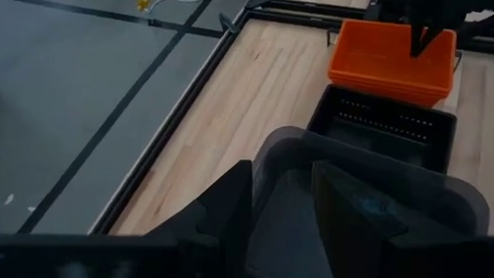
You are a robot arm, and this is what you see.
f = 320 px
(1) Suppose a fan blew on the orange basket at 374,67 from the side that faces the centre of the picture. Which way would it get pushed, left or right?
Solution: Right
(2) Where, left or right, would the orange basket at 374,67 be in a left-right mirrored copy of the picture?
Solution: Left
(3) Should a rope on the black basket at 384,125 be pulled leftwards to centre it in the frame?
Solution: Yes
